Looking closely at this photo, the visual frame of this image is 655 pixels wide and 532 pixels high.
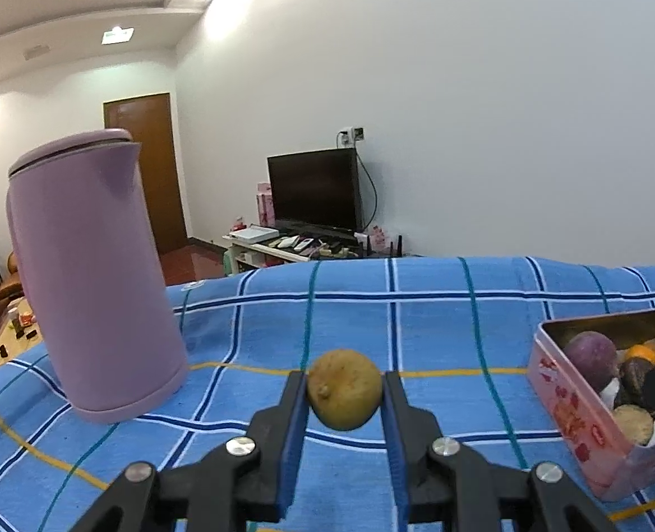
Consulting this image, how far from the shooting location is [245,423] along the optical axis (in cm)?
21.9

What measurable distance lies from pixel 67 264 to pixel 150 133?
441.7 cm

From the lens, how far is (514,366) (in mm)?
258

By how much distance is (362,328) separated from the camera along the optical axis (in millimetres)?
309

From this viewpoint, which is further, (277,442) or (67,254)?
(67,254)

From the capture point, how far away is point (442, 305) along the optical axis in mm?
309

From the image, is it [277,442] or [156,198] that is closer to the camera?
[277,442]

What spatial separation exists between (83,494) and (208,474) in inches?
7.63

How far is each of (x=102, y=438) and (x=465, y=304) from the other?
0.345 meters

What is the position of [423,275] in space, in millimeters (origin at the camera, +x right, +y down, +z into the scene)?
(95, 9, 334)

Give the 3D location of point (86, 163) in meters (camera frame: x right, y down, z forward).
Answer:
(-0.173, -0.078, 0.195)

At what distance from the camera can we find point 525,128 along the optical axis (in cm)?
109.9

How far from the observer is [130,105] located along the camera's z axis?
11.350 feet

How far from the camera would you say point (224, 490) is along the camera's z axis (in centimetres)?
5.9

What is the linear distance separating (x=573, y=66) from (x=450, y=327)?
1.258m

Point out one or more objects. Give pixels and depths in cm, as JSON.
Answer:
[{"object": "blue checked cloth", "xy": [410, 317], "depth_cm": 30.9}, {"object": "small brown-green fruit", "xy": [344, 389], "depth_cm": 10.0}, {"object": "TV", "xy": [315, 190], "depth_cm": 193.8}, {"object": "tall purple kettle", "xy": [91, 283], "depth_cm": 21.3}]

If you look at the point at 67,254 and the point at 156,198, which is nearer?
the point at 67,254

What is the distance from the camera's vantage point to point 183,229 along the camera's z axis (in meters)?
4.234
